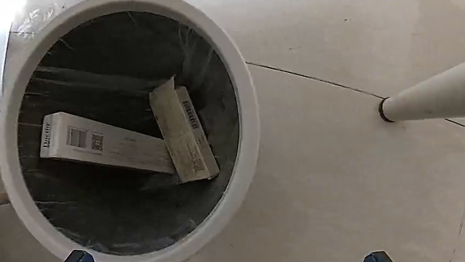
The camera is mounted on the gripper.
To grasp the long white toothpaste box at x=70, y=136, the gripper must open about two inches.
